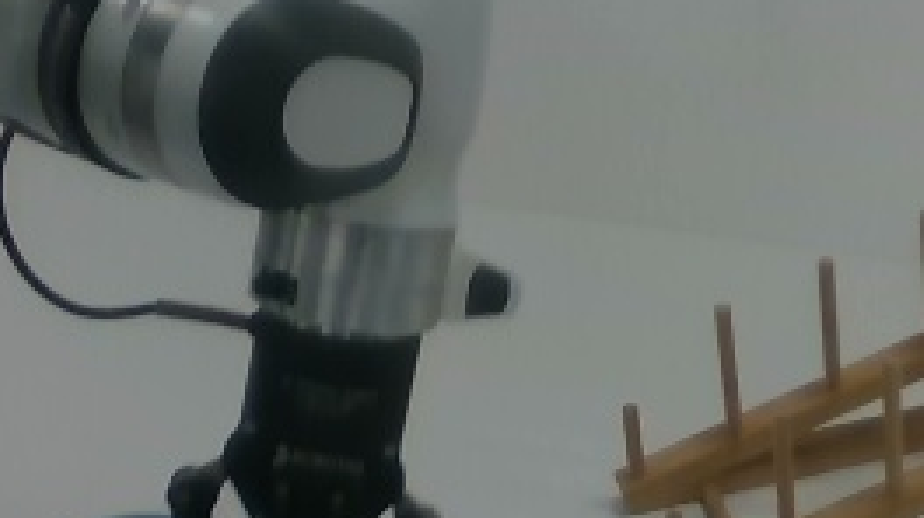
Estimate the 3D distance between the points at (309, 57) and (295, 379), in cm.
16.6
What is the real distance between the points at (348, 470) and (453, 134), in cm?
16.2
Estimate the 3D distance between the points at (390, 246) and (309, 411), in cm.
8.2
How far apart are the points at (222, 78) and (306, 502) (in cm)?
23.1
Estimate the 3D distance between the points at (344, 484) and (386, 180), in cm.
14.8
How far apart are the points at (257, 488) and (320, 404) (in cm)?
6.0
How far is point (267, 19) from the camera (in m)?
0.815
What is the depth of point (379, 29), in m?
0.857
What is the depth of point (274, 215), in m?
0.916
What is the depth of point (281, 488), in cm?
94.9
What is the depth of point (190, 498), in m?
0.957
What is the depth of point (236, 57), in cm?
81.1
